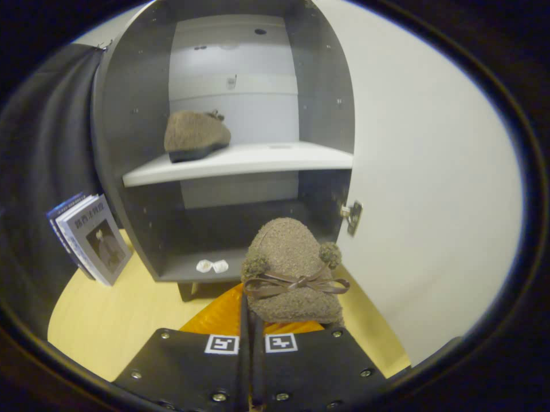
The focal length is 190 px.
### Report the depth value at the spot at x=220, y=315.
90 millimeters

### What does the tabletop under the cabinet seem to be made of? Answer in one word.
Wood

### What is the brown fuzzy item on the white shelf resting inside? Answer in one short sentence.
It is resting inside an open dark grey cabinet.

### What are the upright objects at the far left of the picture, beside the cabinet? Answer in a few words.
A few standing books

